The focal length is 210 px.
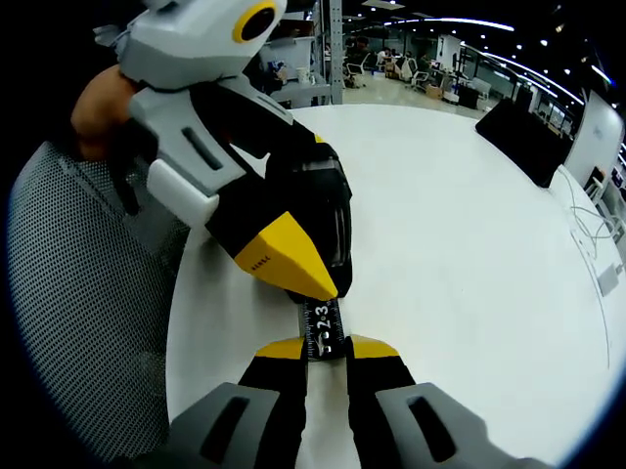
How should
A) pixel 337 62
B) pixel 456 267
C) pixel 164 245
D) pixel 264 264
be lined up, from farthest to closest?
pixel 337 62, pixel 164 245, pixel 456 267, pixel 264 264

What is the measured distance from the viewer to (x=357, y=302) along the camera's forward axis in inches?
5.42

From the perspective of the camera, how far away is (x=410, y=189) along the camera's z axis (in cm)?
20.8

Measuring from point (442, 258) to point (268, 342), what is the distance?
15.0cm

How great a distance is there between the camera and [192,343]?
11.9 cm

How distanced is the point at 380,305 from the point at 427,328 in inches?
1.53

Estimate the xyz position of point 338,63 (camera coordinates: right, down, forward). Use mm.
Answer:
(79, -747, 642)

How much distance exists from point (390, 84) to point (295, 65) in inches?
168.17

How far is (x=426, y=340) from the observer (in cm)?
11.6

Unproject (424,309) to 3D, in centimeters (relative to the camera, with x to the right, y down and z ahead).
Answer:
(7.4, 4.9, 13.0)

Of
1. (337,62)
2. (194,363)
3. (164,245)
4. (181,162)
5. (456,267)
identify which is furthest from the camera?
(337,62)

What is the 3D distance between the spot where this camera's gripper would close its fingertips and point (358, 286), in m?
0.04

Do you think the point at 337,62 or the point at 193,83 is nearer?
the point at 193,83

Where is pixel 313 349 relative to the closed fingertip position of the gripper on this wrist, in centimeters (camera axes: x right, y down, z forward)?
(-0.8, 0.1, -1.7)

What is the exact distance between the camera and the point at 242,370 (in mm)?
110

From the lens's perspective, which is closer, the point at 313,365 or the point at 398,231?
the point at 313,365

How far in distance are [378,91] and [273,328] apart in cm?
430.2

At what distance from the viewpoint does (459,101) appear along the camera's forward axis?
3.03 metres

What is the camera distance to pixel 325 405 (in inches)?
3.80

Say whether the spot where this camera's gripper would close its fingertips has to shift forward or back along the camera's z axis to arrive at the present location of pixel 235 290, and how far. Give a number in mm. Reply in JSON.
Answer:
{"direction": "forward", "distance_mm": 21}

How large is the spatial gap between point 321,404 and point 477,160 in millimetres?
387

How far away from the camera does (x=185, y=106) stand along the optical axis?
0.230ft

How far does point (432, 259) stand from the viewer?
0.15m

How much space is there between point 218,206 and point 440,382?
0.16 meters

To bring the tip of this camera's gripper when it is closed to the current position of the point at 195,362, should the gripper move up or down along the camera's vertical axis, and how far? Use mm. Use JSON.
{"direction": "down", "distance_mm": 26}

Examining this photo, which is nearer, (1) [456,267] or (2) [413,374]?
(2) [413,374]

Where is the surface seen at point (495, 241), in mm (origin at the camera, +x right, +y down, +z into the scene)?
(182, 1, 160)
